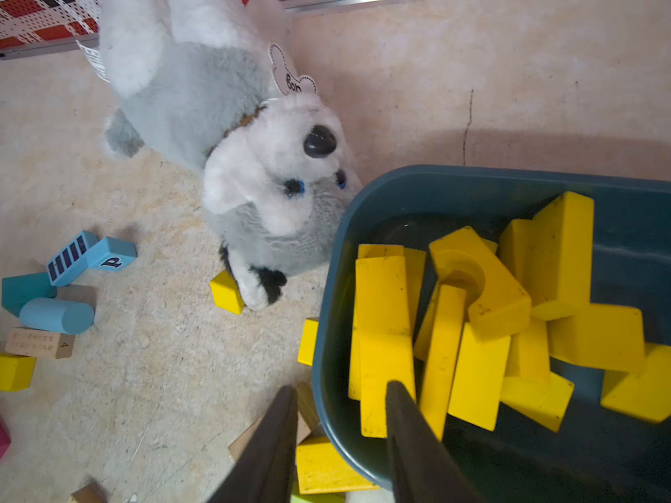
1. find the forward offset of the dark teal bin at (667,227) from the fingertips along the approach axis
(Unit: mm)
89 mm in the pointing direction.
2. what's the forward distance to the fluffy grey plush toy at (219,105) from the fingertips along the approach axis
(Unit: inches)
Estimated 5.5 in.
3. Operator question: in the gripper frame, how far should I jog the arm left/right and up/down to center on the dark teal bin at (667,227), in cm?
You'd move 18.8 cm right and 2.5 cm up.
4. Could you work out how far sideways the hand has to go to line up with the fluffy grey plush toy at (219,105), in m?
It comes to 0.079 m left.
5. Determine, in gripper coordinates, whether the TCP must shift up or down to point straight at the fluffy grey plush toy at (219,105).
It's up in the gripper's frame.
